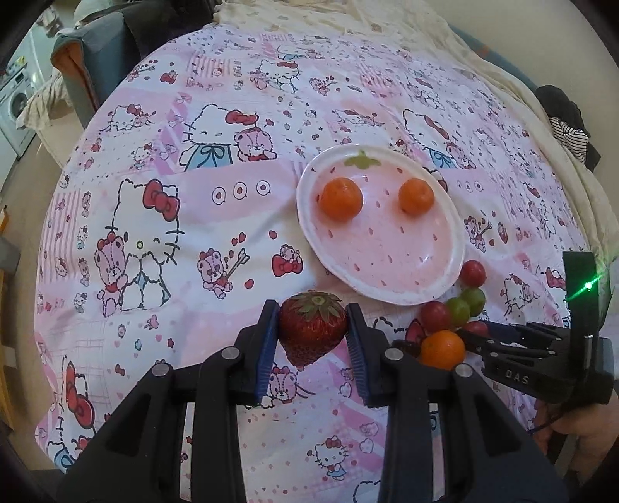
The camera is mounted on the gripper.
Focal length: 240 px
Which is more close to camera, the spot at (x=408, y=257) or the spot at (x=229, y=380)? Format: JSON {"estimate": "spot at (x=229, y=380)"}
Camera-to-spot at (x=488, y=321) range in millimeters? Format: JSON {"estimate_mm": 201}
So how far away from us is the spot at (x=404, y=239) in this picture in millimeters? Format: JSON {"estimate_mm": 254}
